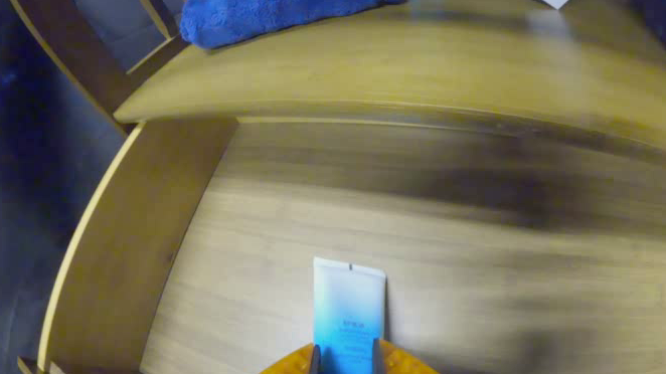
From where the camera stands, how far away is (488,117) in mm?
126

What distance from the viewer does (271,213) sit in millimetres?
273

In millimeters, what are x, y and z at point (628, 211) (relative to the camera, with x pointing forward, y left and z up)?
(186, -238, -13)

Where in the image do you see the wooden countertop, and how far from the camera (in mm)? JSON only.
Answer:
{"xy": [470, 65], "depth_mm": 151}

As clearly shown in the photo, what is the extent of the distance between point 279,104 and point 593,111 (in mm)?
156

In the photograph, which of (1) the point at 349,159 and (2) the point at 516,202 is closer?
(2) the point at 516,202

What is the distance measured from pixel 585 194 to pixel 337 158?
21.1 centimetres

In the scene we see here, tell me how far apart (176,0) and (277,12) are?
37.1 cm

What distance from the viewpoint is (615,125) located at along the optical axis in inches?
4.30

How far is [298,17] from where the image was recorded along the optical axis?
8.37 inches

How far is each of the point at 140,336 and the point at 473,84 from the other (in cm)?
31.8

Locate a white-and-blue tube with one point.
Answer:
(349, 303)

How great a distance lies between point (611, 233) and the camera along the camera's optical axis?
0.184 meters

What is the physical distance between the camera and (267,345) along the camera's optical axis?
213 millimetres

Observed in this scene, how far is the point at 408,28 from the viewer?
18.9 cm

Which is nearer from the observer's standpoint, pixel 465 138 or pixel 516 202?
pixel 516 202

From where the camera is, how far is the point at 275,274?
0.795 feet

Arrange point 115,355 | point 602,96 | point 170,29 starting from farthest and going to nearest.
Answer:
1. point 170,29
2. point 115,355
3. point 602,96

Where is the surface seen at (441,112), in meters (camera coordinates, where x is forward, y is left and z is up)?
(0.133, -0.045, 0.038)

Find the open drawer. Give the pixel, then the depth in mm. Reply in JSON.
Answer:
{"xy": [521, 322], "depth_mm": 178}
